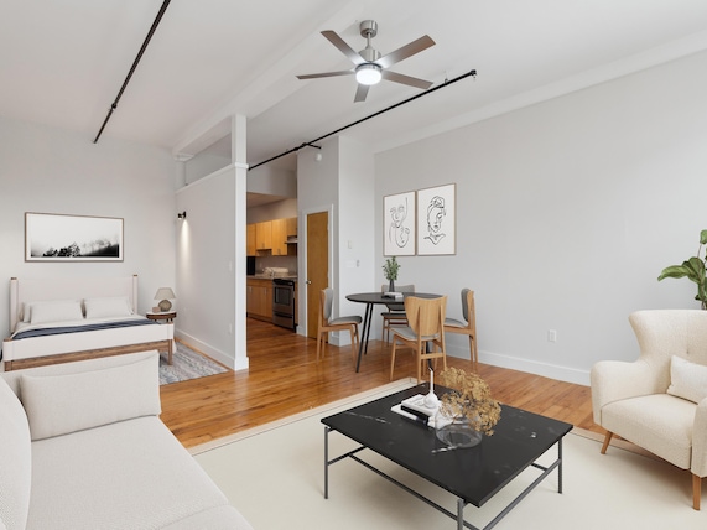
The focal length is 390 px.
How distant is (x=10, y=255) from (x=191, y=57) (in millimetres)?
3868

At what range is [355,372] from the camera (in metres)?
4.33

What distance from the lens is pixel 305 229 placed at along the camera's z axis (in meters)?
6.38

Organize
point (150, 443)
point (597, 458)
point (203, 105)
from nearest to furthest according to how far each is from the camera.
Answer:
point (150, 443), point (597, 458), point (203, 105)

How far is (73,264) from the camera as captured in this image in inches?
218

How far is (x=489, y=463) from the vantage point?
5.61ft

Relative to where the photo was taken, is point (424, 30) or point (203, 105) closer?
point (424, 30)

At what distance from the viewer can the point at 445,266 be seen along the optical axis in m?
5.16

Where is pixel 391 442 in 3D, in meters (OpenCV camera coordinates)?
(0.19, 0.87, 1.91)

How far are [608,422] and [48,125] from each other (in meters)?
7.05

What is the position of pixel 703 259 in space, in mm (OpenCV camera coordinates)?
(2843, -44, 3163)

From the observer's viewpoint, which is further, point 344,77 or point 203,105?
point 203,105

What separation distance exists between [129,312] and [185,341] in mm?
1012

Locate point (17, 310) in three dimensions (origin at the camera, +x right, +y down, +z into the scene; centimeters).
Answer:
(-436, 59, 502)

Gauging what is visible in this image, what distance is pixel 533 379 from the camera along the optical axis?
408cm

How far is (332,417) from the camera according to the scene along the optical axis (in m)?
2.19

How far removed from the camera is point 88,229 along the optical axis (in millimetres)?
5594

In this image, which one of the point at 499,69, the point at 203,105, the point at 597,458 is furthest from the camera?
the point at 203,105

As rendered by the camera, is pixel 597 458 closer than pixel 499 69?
Yes

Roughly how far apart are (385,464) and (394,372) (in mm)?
1981

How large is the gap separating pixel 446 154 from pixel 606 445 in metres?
3.67

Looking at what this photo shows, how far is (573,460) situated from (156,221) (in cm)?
617

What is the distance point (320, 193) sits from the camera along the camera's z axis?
604 centimetres
